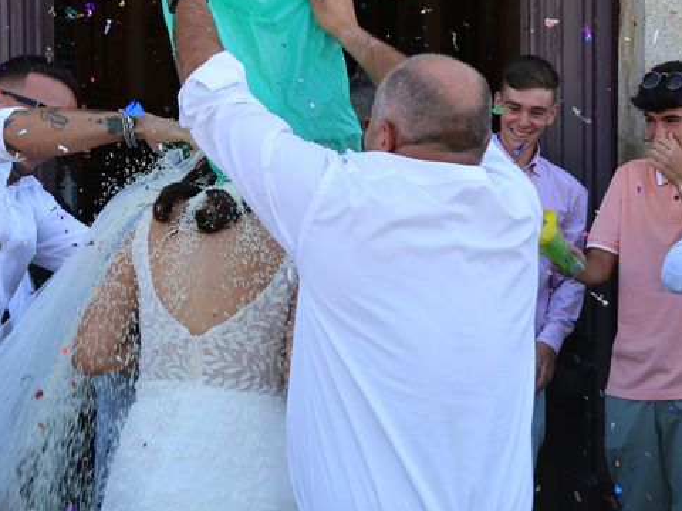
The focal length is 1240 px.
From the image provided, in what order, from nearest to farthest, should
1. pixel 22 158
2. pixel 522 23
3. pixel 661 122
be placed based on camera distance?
1. pixel 22 158
2. pixel 661 122
3. pixel 522 23

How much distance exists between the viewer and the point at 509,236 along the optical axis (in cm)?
261

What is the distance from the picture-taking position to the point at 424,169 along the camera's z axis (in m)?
2.53

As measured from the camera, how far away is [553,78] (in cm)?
500

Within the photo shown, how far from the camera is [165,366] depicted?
298 centimetres

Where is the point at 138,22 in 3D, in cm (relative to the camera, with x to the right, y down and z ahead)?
(-173, -200, 1065)

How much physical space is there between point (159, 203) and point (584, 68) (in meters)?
2.88

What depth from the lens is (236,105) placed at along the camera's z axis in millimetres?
2632

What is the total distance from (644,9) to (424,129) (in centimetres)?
292

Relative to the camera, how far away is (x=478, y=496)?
2.53 metres

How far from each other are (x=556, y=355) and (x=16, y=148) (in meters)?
2.46

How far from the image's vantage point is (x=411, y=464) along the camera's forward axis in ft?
8.11

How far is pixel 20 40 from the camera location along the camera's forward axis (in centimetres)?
524

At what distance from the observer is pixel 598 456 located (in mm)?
5281

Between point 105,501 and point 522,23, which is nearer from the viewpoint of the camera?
point 105,501

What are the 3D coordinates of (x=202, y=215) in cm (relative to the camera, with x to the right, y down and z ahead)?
(-33, -10, 296)

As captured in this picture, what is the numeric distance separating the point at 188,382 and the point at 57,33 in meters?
5.00

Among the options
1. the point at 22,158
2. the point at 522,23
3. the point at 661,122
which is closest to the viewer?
the point at 22,158

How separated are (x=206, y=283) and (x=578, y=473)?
2.89 meters

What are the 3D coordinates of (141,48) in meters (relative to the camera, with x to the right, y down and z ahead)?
(-1.69, -1.75, 10.57)

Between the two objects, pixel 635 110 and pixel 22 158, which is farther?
pixel 635 110

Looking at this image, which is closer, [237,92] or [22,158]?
[237,92]

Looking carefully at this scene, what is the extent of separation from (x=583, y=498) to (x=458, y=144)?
315 centimetres
